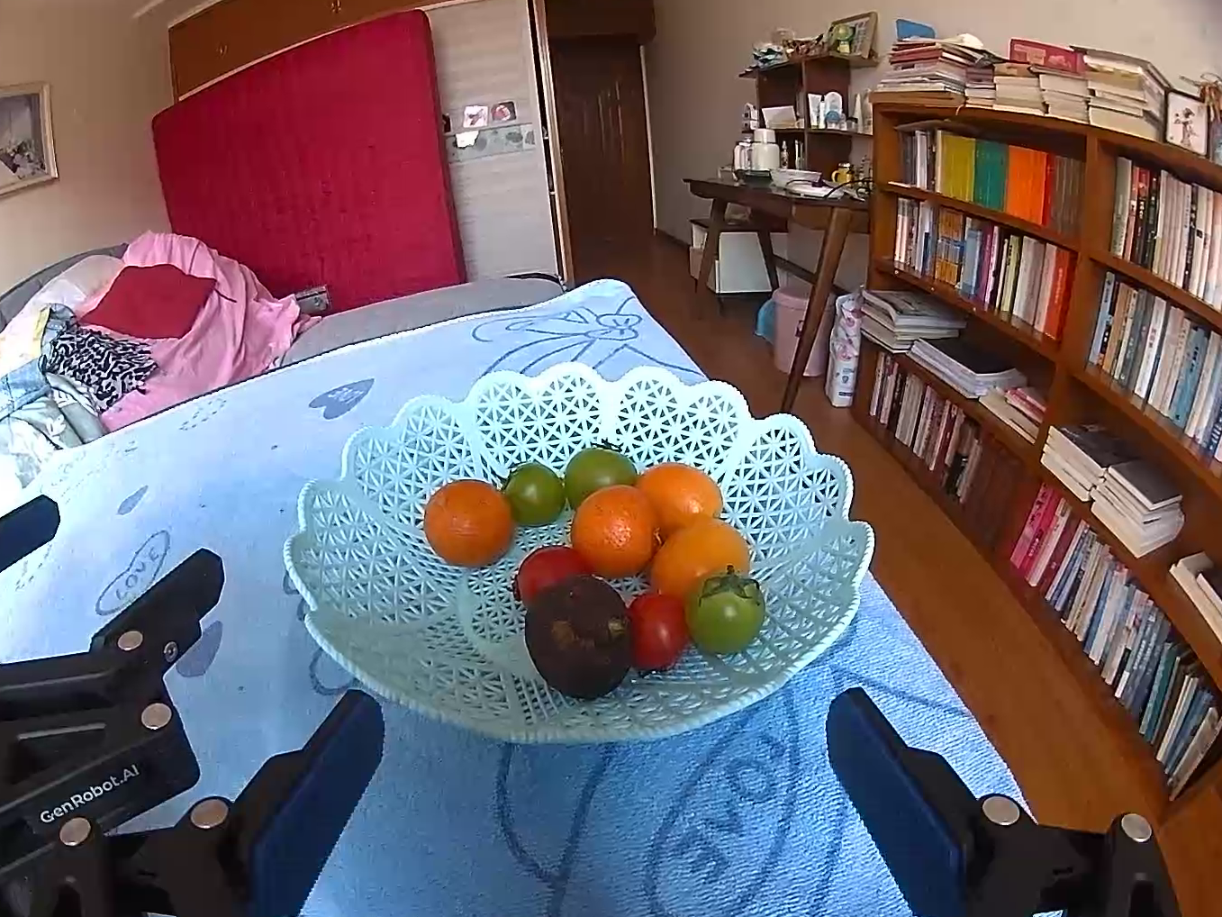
If a vertical line is drawn on the image halfway between the green fruit at pixel 533,489 and the green tomato at pixel 723,606, is the green fruit at pixel 533,489 to its left or right?
(1) right (2) left
2
After releasing the green tomato at pixel 723,606, which way in the camera image should the wrist move to get to the green fruit at pixel 533,489, right or left?
(1) right (2) left
2
